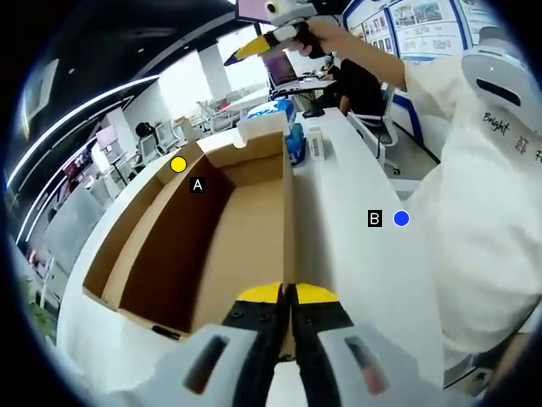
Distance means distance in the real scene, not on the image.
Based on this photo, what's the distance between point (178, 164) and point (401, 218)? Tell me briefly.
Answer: roughly 16.0 inches
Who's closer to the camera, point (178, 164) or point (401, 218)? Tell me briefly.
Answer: Point (401, 218) is the nearer one.
